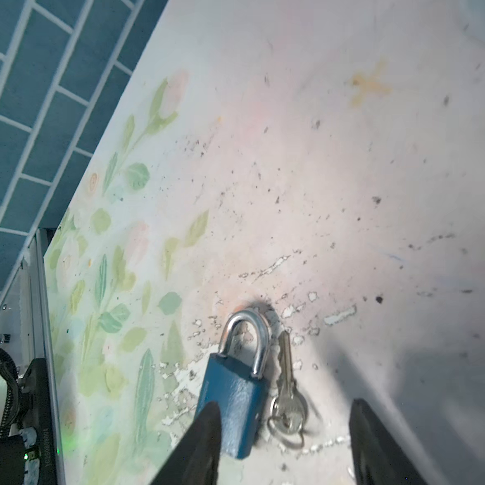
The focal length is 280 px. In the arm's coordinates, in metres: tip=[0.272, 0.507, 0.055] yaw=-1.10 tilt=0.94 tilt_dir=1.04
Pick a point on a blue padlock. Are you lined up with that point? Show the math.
Blue padlock: at (234, 404)
Going straight down, the gripper lands at: (326, 398)
Gap right in the image: about -0.043 m
Gap up in the image: about -0.004 m
Image right, in the arm's axes = (cos(yaw), sin(yaw)) = (cos(-1.10), sin(-1.10)) = (0.454, -0.891)
Image up, in the arm's axes = (-sin(yaw), cos(yaw)) = (0.891, 0.454)
Move = gap right * image right + gap up * image up = -0.043 * (0.454, -0.891) + (-0.004) * (0.891, 0.454) = (-0.023, 0.036) m
Target = tip + move = (0.272, 0.507) + (-0.023, 0.036) = (0.249, 0.543) m
Distance to move = sqrt((-0.023)^2 + 0.036^2) = 0.043 m
Lined up (within 0.02 m)? 0.043 >= 0.02, so no
